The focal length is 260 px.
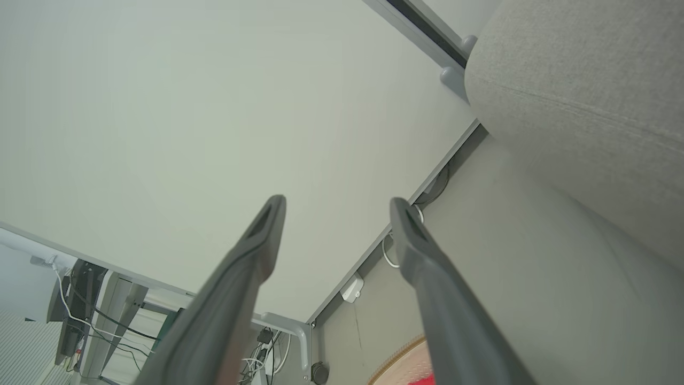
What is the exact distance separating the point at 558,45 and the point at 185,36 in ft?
2.045

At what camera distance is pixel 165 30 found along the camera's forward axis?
51.3 centimetres

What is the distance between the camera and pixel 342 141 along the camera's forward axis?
667mm

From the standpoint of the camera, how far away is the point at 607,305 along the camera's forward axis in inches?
14.33

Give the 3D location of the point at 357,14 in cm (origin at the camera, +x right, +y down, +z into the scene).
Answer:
(3.8, -37.4, 54.2)

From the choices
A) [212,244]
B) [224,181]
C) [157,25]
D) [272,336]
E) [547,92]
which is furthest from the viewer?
[272,336]

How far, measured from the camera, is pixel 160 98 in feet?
1.869

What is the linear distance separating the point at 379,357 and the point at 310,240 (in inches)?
14.73

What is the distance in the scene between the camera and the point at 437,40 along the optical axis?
1.950ft

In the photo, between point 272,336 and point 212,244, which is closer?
point 212,244

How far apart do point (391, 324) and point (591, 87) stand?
0.692 m

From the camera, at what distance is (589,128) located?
0.196 meters

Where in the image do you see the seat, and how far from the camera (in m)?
[588, 81], 0.192 m

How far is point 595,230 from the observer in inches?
16.50

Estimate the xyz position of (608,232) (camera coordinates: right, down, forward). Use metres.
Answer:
(0.439, 0.067, 0.402)

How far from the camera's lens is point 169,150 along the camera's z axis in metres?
0.623

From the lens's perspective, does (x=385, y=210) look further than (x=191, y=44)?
Yes

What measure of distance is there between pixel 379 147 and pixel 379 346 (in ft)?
1.799
